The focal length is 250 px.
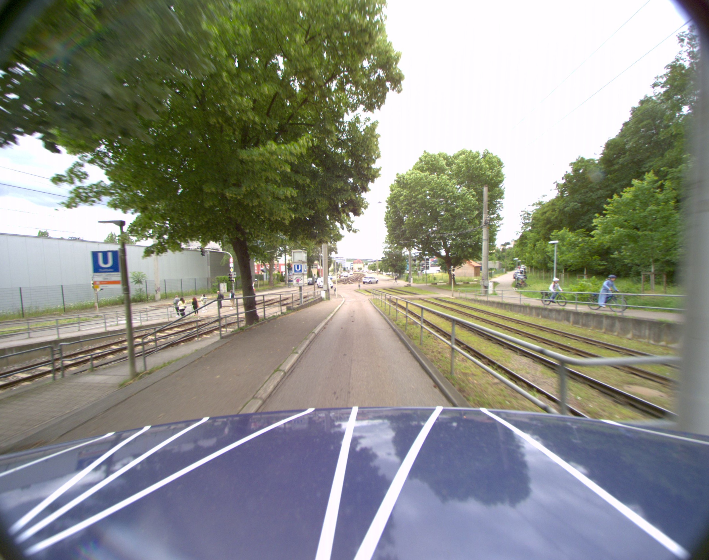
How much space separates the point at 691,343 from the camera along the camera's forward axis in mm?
7485

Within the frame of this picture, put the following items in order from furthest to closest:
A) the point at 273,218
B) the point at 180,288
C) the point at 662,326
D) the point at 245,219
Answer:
the point at 180,288 → the point at 662,326 → the point at 245,219 → the point at 273,218

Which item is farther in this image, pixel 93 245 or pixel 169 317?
pixel 93 245

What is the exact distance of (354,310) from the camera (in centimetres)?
1523

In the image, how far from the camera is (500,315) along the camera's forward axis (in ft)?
50.8

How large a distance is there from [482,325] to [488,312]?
196 inches

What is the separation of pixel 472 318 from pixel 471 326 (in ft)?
8.65

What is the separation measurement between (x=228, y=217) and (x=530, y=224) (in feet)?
275

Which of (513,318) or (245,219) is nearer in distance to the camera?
(245,219)

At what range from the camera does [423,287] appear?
4224 centimetres

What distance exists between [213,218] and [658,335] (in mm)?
14201

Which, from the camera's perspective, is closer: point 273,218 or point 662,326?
point 273,218

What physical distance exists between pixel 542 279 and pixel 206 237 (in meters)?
47.2

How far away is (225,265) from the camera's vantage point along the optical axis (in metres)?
42.1

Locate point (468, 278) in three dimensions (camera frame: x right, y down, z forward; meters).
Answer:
(24.67, -0.90, 54.48)

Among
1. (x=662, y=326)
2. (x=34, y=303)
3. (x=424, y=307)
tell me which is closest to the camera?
(x=662, y=326)

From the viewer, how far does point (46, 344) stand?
36.4ft

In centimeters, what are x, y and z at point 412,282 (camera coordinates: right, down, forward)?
(1264, -18, 5582)

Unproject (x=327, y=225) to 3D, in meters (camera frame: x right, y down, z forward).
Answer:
(-1.10, -2.24, 9.67)

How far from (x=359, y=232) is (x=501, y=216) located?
3934 cm

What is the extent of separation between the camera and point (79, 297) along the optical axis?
1011 inches

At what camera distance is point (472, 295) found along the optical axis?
86.4 ft

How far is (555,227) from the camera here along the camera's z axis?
46185 mm
